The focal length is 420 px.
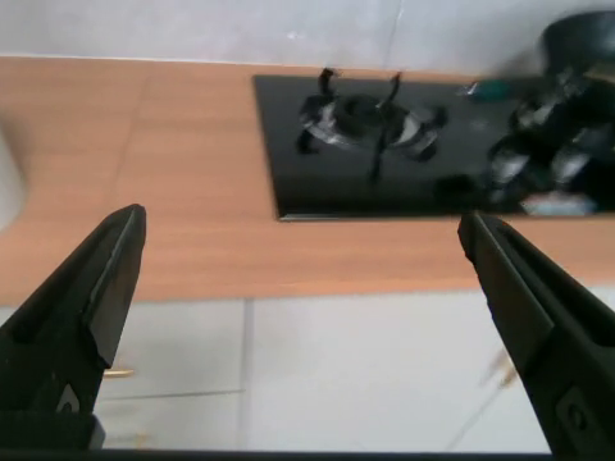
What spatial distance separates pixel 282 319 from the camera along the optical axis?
493 mm

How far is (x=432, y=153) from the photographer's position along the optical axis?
0.60m

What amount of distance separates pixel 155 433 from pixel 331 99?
637 mm

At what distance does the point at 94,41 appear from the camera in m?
0.77

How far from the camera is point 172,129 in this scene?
57.4 centimetres

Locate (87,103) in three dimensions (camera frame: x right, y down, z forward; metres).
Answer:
(-0.331, -0.193, 0.603)

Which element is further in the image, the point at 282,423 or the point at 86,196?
the point at 282,423

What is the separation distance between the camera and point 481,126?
66.4 cm

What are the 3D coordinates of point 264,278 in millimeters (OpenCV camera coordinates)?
(-43, 47, 413)

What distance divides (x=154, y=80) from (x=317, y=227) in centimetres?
42.2

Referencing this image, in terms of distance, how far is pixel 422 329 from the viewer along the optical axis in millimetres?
558

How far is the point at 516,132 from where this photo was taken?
656mm

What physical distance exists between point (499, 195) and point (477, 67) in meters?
0.55

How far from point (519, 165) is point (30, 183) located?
0.63 meters

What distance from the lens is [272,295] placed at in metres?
0.42

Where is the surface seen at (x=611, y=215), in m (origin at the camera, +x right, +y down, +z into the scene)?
(0.375, -0.018, 0.544)

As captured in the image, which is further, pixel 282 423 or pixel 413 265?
pixel 282 423

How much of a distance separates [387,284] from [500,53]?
76.3 cm

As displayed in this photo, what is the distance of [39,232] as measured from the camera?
0.41 metres

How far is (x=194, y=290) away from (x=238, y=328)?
117 millimetres

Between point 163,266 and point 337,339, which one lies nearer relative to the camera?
point 163,266
